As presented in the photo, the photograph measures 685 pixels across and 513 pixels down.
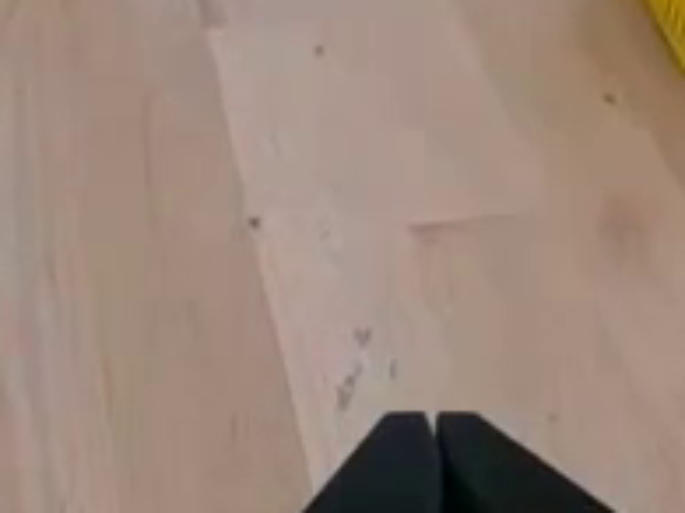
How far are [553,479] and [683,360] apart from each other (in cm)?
24.8

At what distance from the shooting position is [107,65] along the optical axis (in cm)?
37.8

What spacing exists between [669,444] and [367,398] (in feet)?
0.266

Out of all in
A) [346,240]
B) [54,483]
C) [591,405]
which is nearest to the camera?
[54,483]

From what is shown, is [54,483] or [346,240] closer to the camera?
[54,483]

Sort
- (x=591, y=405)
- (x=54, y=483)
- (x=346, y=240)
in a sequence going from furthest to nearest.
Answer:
(x=346, y=240), (x=591, y=405), (x=54, y=483)

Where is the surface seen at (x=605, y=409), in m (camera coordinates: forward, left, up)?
(0.310, -0.071, -0.041)

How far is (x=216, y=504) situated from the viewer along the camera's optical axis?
0.909 ft

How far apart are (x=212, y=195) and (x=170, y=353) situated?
6.0 cm

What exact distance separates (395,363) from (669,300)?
0.087 metres

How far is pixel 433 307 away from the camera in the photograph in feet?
1.071

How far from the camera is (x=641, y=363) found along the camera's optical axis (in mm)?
322

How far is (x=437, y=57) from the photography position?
15.79 inches

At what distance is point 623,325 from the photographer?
33.0 cm

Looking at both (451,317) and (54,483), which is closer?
(54,483)

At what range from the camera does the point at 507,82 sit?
1.301ft

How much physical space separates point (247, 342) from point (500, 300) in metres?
0.075

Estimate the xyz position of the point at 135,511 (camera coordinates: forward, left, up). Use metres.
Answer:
(0.274, 0.050, -0.061)

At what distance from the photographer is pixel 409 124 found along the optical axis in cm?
37.6

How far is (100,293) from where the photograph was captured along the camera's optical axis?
31.5 centimetres

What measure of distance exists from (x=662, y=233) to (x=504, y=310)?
64 mm

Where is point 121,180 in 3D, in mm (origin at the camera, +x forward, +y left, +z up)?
(345, 67, 23)
